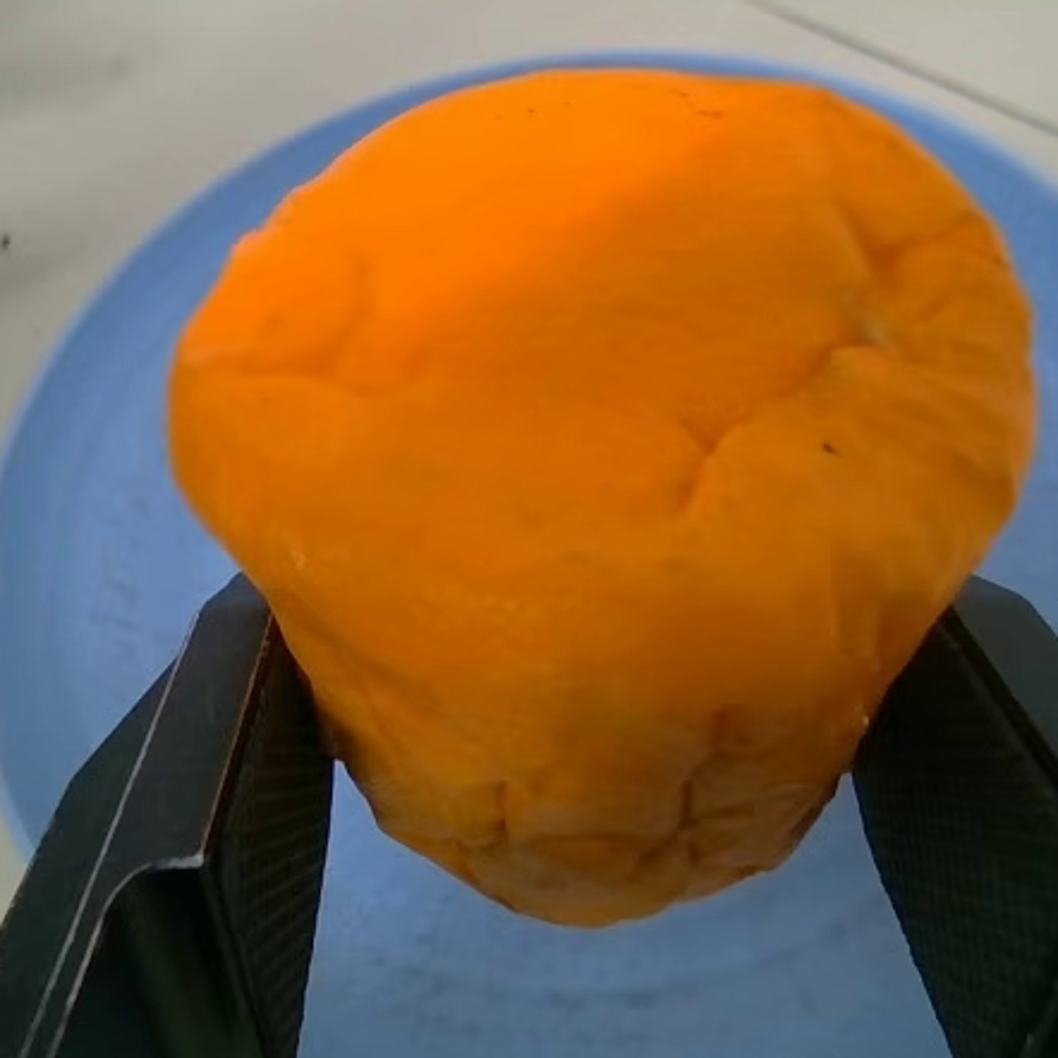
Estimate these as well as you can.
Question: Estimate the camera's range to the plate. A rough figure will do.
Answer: It's 17 centimeters away.

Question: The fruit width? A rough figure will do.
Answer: It measures about 6 centimeters.

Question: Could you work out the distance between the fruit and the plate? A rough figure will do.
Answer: Approximately 14 centimeters.

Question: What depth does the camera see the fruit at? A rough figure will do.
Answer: It's about 6 centimeters away.

